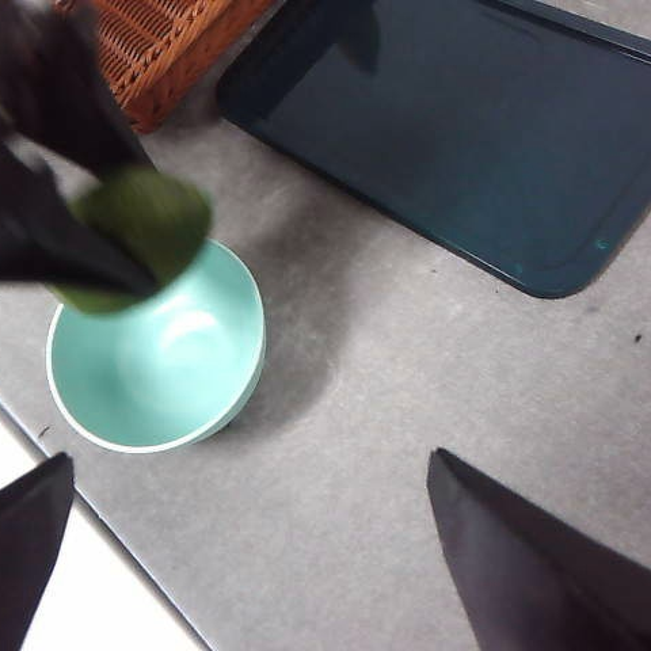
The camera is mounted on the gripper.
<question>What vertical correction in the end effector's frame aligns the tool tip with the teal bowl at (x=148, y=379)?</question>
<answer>down 8.8 cm</answer>
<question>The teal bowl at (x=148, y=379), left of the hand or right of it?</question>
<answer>left</answer>
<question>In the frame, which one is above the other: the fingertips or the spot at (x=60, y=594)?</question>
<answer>the fingertips</answer>
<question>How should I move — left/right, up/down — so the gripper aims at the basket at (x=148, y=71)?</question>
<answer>left 6.1 cm, then up 8.0 cm</answer>
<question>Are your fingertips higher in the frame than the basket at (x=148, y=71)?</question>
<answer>no</answer>
